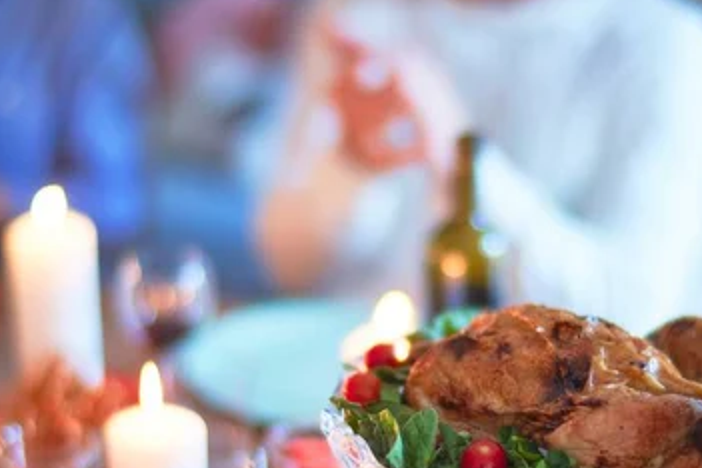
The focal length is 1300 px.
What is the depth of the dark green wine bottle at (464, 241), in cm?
162.1
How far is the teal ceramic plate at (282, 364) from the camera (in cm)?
166.9
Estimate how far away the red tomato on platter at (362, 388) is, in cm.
102.2
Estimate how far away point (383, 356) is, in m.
1.098
